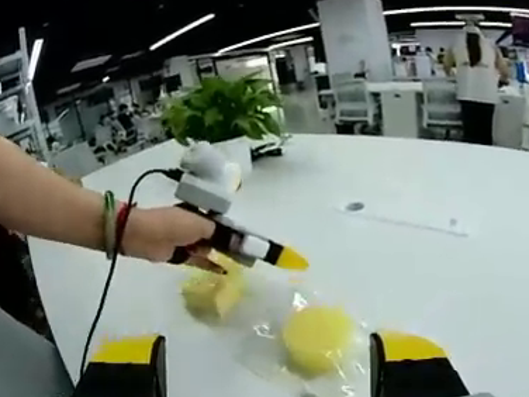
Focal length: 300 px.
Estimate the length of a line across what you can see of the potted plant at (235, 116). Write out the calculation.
Actual span ≈ 32.5 cm
Edge pixels: (182, 95), (280, 135)
Span in the image = √((280 - 182)² + (135 - 95)²) = 106 px
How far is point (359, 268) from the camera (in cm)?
43.6
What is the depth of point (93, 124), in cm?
521.4
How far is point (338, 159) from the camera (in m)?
0.928
